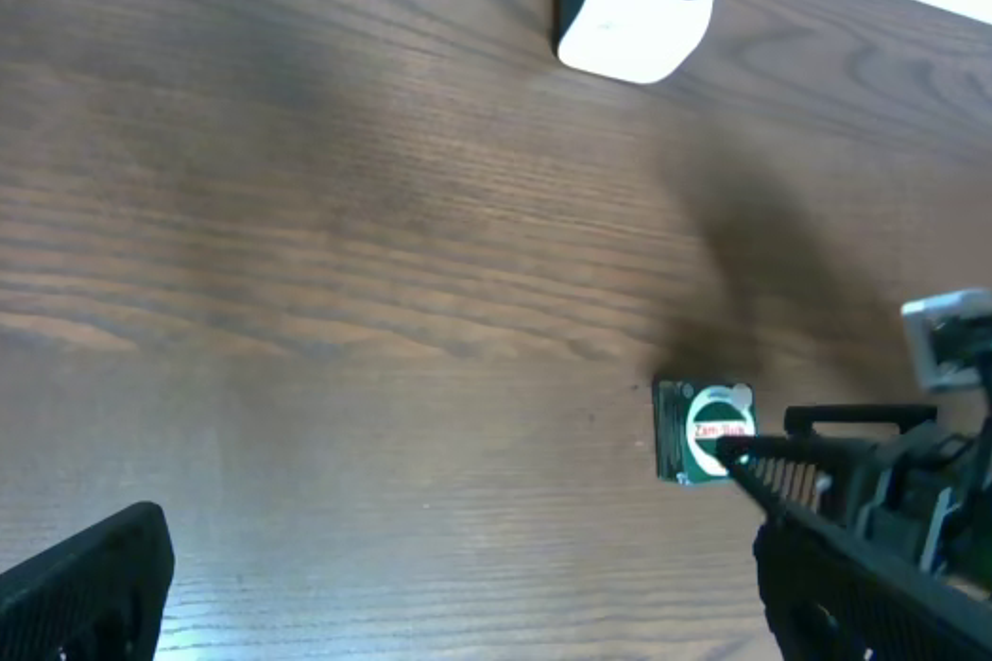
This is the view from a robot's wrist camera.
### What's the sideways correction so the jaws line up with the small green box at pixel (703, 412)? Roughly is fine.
About 6 inches right, I think.

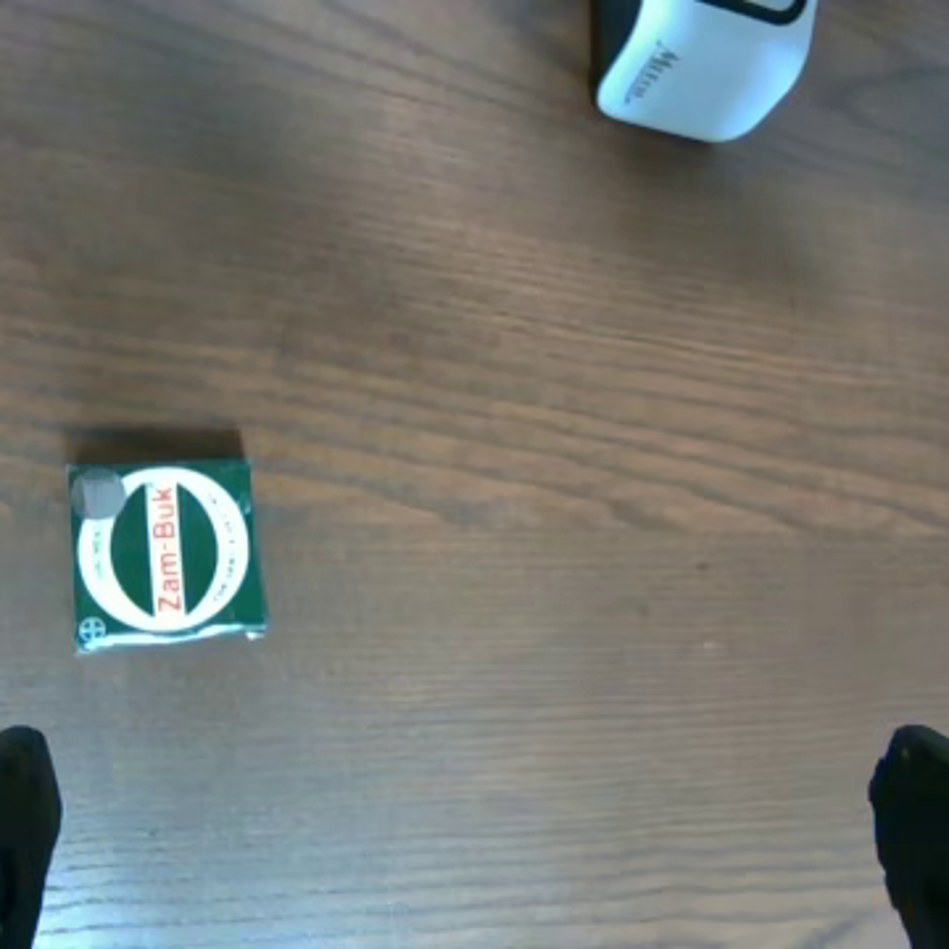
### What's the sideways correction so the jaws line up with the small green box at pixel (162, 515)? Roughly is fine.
About 4 inches left, I think.

